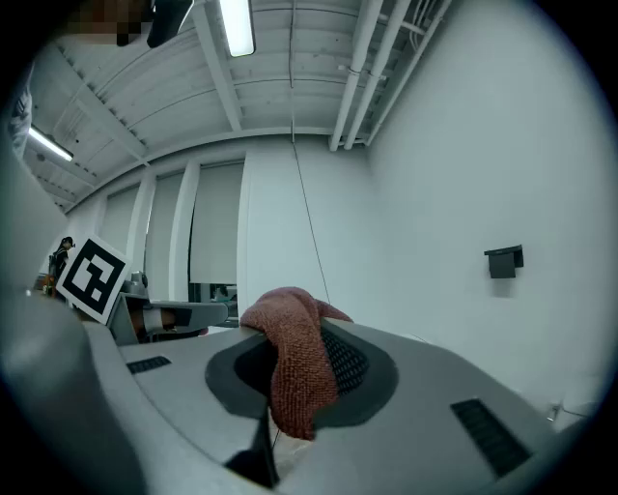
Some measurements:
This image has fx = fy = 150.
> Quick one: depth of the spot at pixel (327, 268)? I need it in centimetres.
about 142.4 cm
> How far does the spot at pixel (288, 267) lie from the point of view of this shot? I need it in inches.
about 55.2 in
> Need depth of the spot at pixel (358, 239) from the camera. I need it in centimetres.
about 149.9 cm
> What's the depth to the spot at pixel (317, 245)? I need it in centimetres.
about 146.1 cm
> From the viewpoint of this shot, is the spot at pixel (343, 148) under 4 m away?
yes
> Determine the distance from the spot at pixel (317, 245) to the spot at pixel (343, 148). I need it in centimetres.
about 140.0 cm
